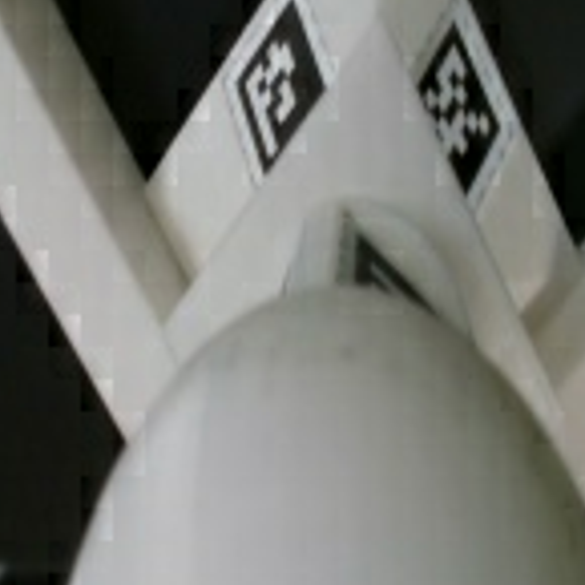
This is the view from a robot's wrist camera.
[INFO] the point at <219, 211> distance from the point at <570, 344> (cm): 9.3
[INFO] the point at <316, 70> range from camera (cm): 15.9
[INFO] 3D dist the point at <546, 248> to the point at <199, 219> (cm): 9.4
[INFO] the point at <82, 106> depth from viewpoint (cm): 17.4
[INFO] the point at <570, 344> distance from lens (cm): 16.2
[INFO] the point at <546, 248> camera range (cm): 17.0
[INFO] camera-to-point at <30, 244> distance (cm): 16.2
